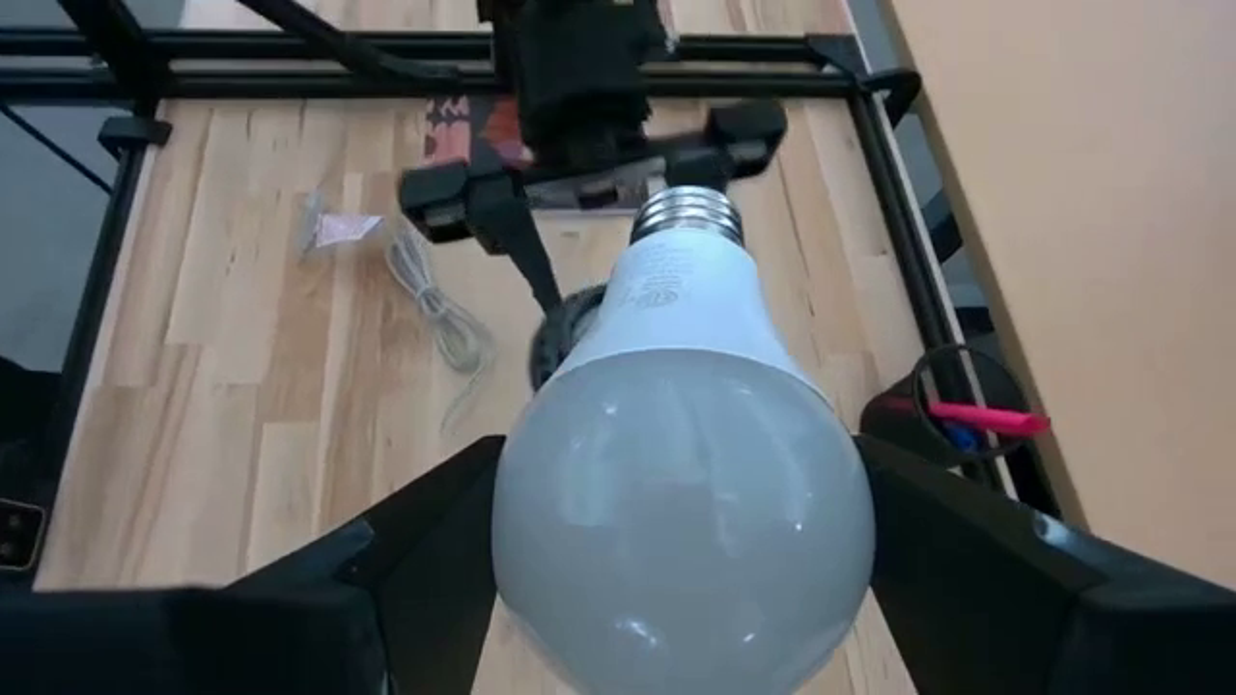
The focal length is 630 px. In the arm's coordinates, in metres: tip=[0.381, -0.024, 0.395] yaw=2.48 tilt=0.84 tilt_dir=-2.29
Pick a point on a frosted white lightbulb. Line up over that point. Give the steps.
Frosted white lightbulb: pixel (674, 481)
Where the gripper would land: (682, 456)
Offset right in the image ≈ -0.007 m
Offset up in the image ≈ -0.013 m
Image right, in the arm's axes = (cos(yaw), sin(yaw)) = (cos(2.48), sin(2.48)) = (-0.789, 0.614)
Image up, in the arm's axes = (-sin(yaw), cos(yaw)) = (-0.614, -0.789)
Move = offset right × image right + offset up × image up = -0.007 × (-0.789, 0.614) + (-0.013) × (-0.614, -0.789) = (0.014, 0.006) m
New position = tip + move = (0.381, -0.024) + (0.014, 0.006) = (0.395, -0.018) m
Length of the move = √(0.014² + 0.006²) = 0.015 m
Lined up before the move (within 0.02 m)? 0.015 < 0.02, so yes
